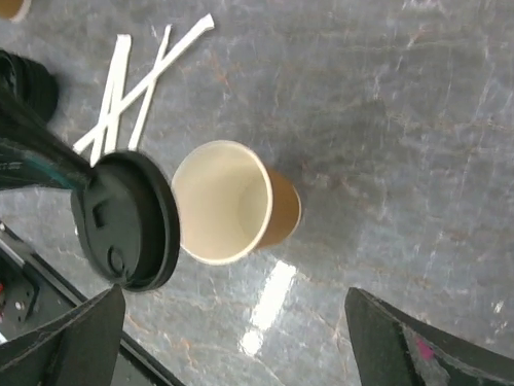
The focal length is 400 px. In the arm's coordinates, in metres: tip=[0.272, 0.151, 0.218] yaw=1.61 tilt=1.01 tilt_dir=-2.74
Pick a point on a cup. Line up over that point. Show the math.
Cup: pixel (237, 207)
Going straight down, the gripper lands at: (361, 276)
Offset right in the image ≈ -0.113 m
Offset up in the image ≈ 0.064 m
Image right, in the arm's axes = (cos(yaw), sin(yaw)) = (cos(1.61), sin(1.61)) = (-0.039, 0.999)
Image up, in the arm's axes = (-sin(yaw), cos(yaw)) = (-0.999, -0.039)
Move = offset right · image right + offset up · image up = -0.113 · (-0.039, 0.999) + 0.064 · (-0.999, -0.039) = (-0.060, -0.115) m
Goal = tip + move = (0.272, 0.151) + (-0.060, -0.115) = (0.212, 0.036) m
Distance to move = √((-0.060)² + (-0.115)²) = 0.130 m
Lined up to begin with (within 0.02 m)? 0.130 ≥ 0.02, so no
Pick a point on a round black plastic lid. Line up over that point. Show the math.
Round black plastic lid: pixel (125, 212)
Going straight down, the gripper lands at: (361, 276)
Offset right in the image ≈ -0.090 m
Offset up in the image ≈ 0.041 m
Image right, in the arm's axes = (cos(yaw), sin(yaw)) = (cos(1.61), sin(1.61)) = (-0.039, 0.999)
Image up, in the arm's axes = (-sin(yaw), cos(yaw)) = (-0.999, -0.039)
Move = offset right · image right + offset up · image up = -0.090 · (-0.039, 0.999) + 0.041 · (-0.999, -0.039) = (-0.037, -0.092) m
Goal = tip + move = (0.272, 0.151) + (-0.037, -0.092) = (0.235, 0.059) m
Distance to move = √((-0.037)² + (-0.092)²) = 0.099 m
Lined up to begin with (within 0.02 m)? 0.099 ≥ 0.02, so no
